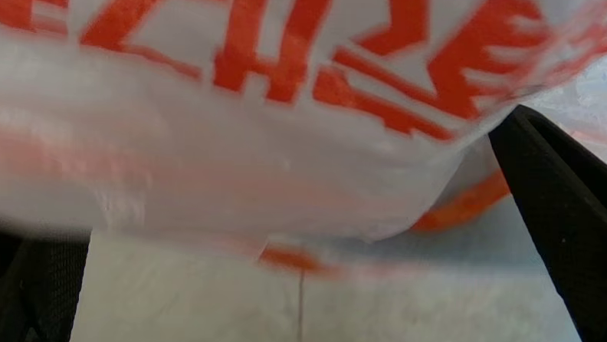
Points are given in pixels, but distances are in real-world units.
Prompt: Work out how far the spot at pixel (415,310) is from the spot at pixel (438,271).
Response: ~43 mm

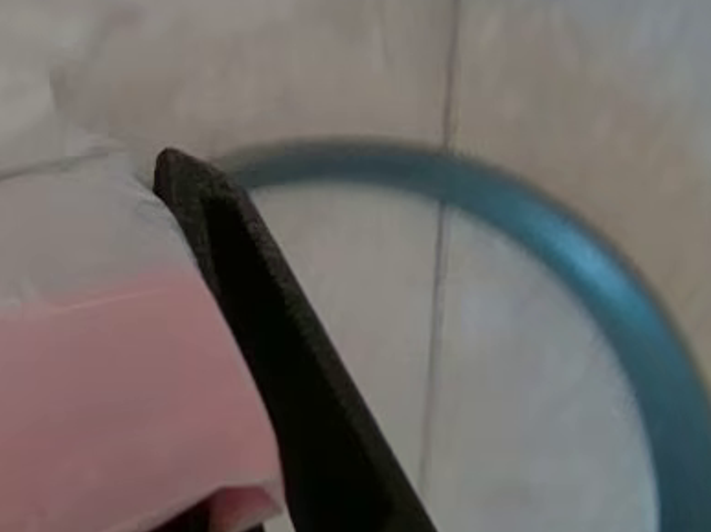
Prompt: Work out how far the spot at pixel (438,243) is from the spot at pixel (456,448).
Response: ~67 mm

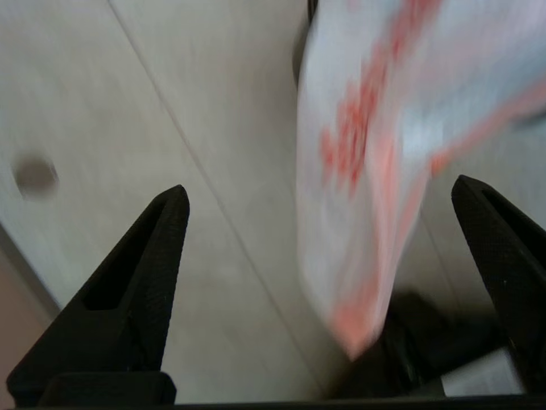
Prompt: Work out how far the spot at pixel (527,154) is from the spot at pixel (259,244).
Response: ~512 mm

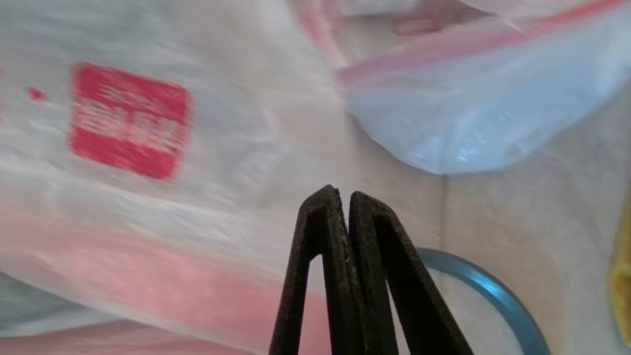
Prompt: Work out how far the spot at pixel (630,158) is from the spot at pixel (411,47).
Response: ~287 mm

